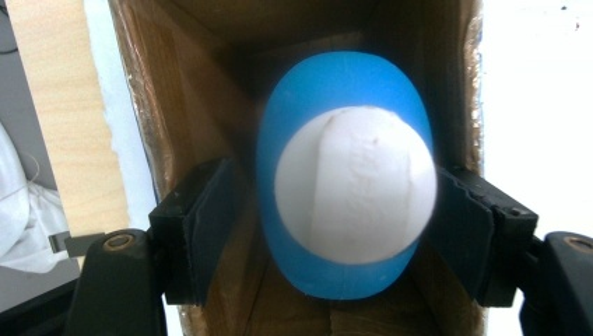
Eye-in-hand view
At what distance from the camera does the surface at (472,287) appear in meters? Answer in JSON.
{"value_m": 0.075}
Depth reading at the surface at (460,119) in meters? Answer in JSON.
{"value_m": 0.091}
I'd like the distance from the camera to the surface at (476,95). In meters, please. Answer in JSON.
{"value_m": 0.092}
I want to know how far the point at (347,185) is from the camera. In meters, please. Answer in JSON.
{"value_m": 0.067}
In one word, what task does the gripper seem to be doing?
Grasping
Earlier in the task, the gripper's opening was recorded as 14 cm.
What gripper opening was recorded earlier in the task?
14 cm
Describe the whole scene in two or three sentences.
A blue container with a white cap is seen from above, inside an open brown cardboard box. Black gripper fingers are on either side of it. Part of a light wooden surface and some white fabric show at the left.
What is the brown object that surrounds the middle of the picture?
An open cardboard box
